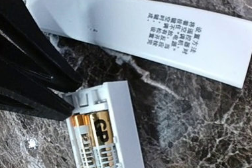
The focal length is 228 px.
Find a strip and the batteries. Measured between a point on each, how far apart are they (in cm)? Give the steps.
Strip: pixel (140, 32), depth ≈ 10.8 cm
Batteries: pixel (97, 149), depth ≈ 10.1 cm
Offset across the image ≈ 5.8 cm
Depth offset = 10.8 − 10.1 = 0.7 cm
Distance = √(offset across the image² + depth offset²) = √(5.8² + 0.7²) = 5.8 cm
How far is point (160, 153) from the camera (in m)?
0.111
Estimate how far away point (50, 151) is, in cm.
15.4
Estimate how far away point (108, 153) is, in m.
0.100
